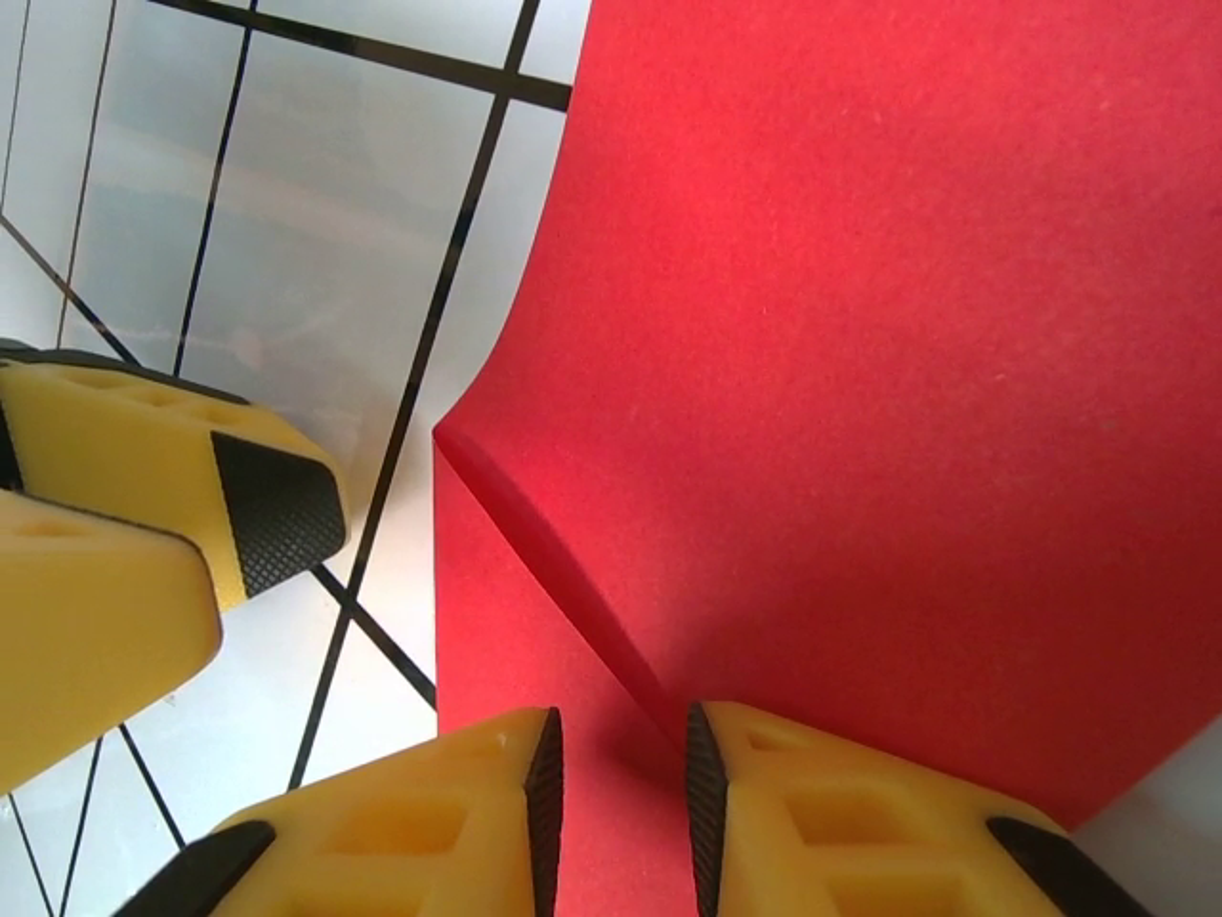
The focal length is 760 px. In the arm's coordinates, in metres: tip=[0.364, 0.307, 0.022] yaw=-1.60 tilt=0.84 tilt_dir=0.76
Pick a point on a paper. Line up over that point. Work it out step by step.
Paper: pixel (862, 325)
Where the gripper would land: (652, 735)
Error right in the picture ≈ 0.031 m
Error up in the picture ≈ 0.049 m
Picture right, in the arm's axes = (cos(yaw), sin(yaw)) = (cos(-1.60), sin(-1.60)) = (-0.029, -1.000)
Picture up, in the arm's axes = (-sin(yaw), cos(yaw)) = (1.000, -0.029)
Move = error right · picture right + error up · picture up = 0.031 · (-0.029, -1.000) + 0.049 · (1.000, -0.029) = (0.048, -0.032) m
Goal = tip + move = (0.364, 0.307) + (0.048, -0.032) = (0.412, 0.275) m
Length of the move = √(0.048² + (-0.032)²) = 0.058 m
Lined up before the move (within 0.02 m)? 0.058 ≥ 0.02, so no
